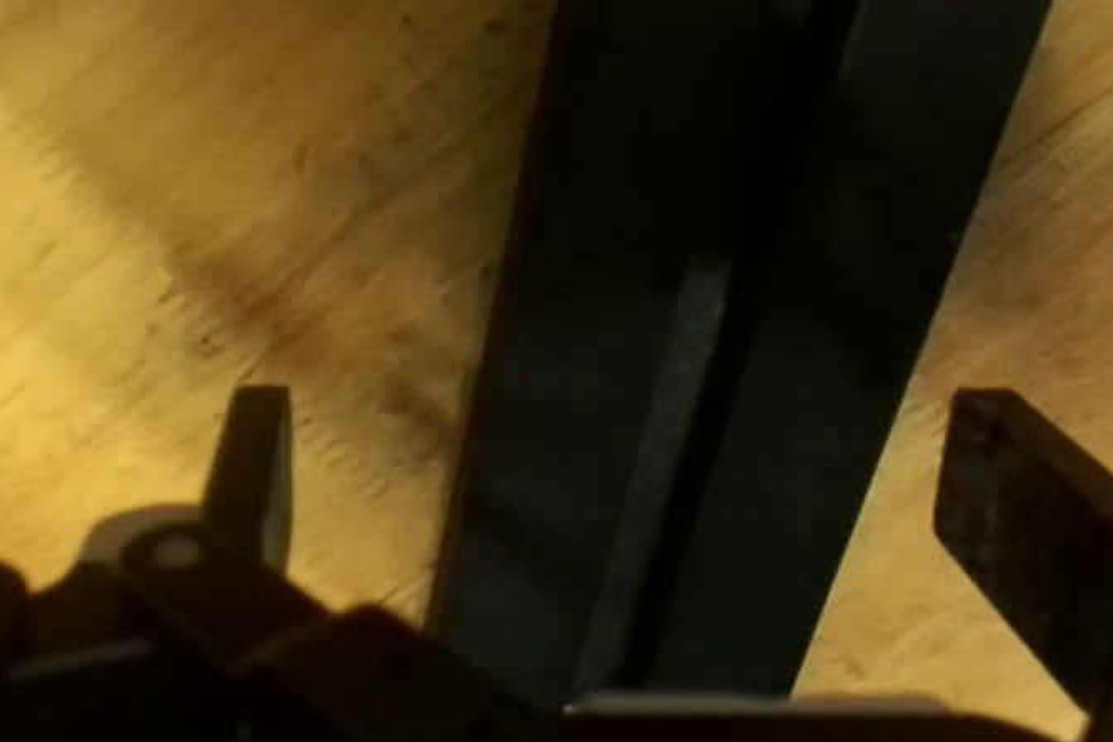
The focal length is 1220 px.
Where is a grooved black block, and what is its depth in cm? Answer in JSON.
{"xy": [795, 14], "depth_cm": 16.5}
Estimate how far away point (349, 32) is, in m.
0.18
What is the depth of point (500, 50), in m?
0.18
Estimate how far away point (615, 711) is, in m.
0.10
